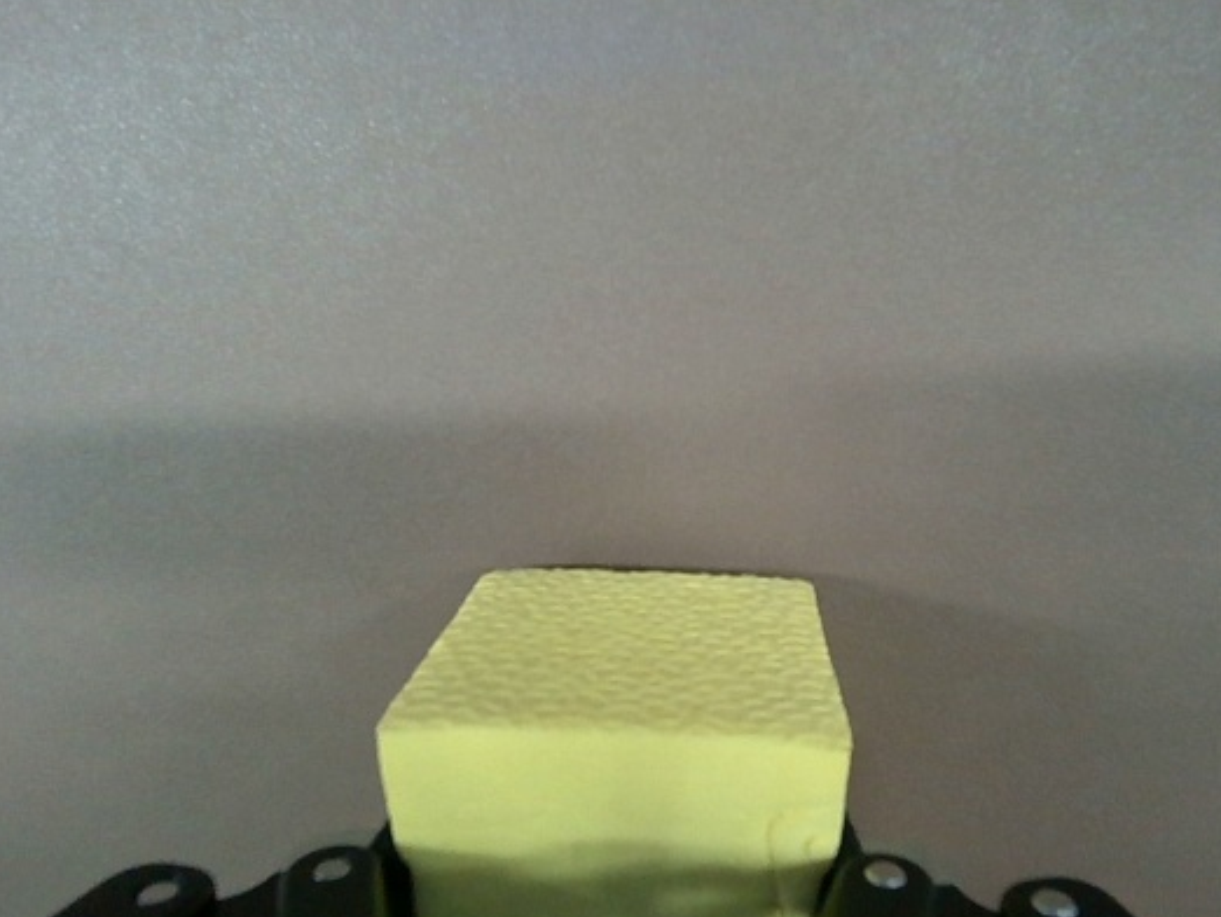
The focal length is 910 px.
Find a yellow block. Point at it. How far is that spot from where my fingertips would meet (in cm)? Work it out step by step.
Where the fingertips would meet: at (633, 818), depth ≈ 16.4 cm
Yellow block: at (618, 747), depth ≈ 11.5 cm
Ahead = object depth − fingertip depth = 11.5 − 16.4 = -4.9 cm
Right of the fingertips ≈ 0.1 cm
Down from the fingertips ≈ -2.8 cm
Straight-line distance = √(ahead² + right² + down²) = √((-4.9)² + 0.1² + (-2.8)²) = 5.6 cm
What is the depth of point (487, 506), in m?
0.172
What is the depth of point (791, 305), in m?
0.161
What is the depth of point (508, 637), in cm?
13.8
